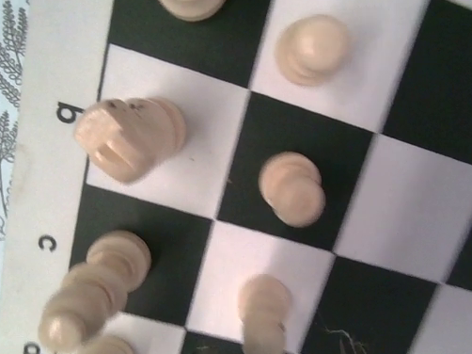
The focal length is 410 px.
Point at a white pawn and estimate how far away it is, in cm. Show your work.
Location: (263, 298)
Edges: (243, 321), (284, 321)
Apparent span = 284 - 243 = 41 px
Real span ≈ 1.1 cm
Distance = focal length × real span / apparent span = 410 × 1.1 / 41 = 11.0 cm
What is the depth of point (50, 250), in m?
0.12
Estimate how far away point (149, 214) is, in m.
0.12
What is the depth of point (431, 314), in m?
0.13
